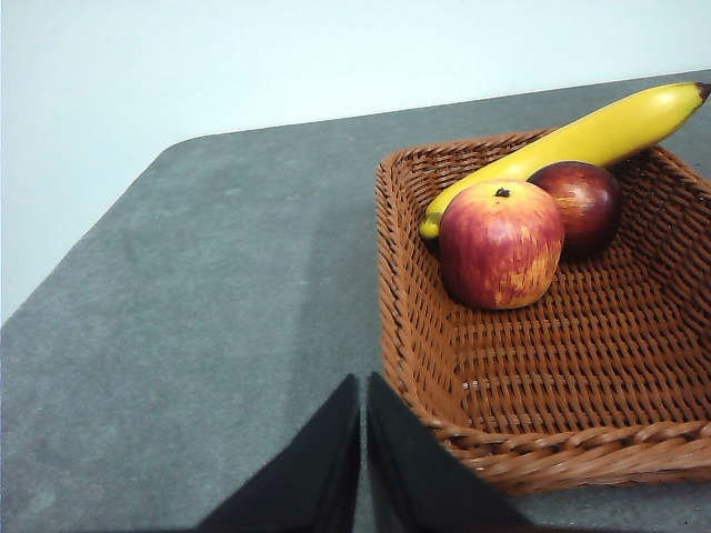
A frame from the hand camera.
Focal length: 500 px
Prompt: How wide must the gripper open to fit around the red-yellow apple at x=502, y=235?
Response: 2.6 inches

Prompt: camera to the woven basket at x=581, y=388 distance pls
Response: 9.8 inches

